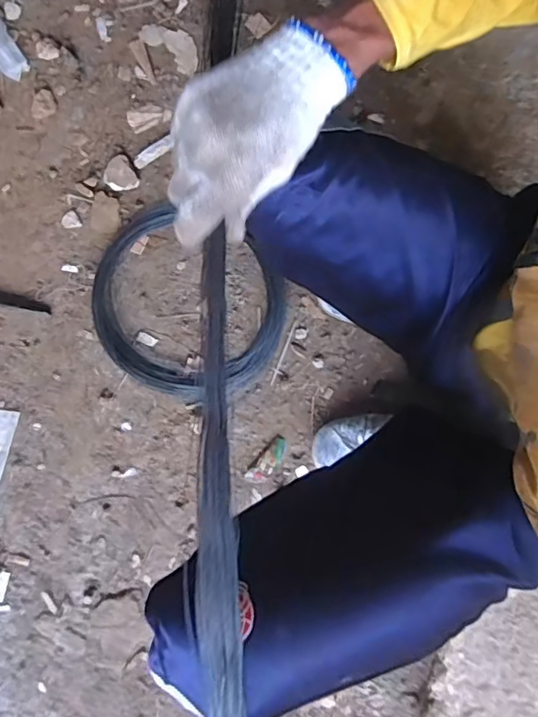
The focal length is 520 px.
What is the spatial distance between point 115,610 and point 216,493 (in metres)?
0.62

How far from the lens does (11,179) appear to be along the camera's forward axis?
34.81 inches

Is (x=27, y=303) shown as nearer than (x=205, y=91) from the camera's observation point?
No

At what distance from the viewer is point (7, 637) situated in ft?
2.90

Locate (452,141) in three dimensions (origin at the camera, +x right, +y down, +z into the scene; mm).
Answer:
(299, -366, 792)

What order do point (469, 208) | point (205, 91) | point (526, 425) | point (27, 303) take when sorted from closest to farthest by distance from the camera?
1. point (205, 91)
2. point (526, 425)
3. point (469, 208)
4. point (27, 303)

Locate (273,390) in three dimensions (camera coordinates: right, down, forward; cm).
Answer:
(0.7, 3.0, 86.5)

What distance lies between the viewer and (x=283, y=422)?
2.847 feet

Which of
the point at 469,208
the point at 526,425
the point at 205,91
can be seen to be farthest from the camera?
the point at 469,208

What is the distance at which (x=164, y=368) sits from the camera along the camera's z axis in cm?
86.5

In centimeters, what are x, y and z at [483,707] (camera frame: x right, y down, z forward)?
(27.9, 42.6, 79.4)

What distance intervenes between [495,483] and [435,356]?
0.410ft

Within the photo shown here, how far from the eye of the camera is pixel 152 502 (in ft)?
2.86

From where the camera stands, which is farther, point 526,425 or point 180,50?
point 180,50

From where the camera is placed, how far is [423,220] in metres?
0.48

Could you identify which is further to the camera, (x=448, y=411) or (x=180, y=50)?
(x=180, y=50)

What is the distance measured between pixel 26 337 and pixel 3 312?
0.06m

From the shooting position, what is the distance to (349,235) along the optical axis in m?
0.48

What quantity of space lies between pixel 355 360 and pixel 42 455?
514 millimetres

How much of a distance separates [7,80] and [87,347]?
20.92 inches

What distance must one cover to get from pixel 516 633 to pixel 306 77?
78.3 centimetres

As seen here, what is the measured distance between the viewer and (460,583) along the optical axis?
0.45 meters

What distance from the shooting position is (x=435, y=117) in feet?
2.60
